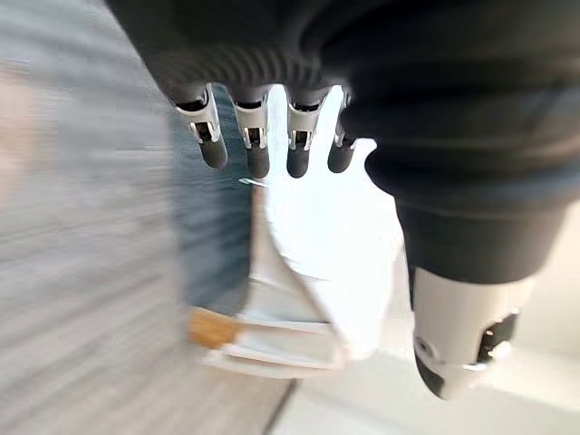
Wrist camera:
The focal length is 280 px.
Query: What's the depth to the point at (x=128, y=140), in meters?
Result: 0.639
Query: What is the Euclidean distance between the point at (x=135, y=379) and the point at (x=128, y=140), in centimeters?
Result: 67.3
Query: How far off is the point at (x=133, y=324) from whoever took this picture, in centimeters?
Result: 77.8
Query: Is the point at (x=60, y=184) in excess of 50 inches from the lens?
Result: no
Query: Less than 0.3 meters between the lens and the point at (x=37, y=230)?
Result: no
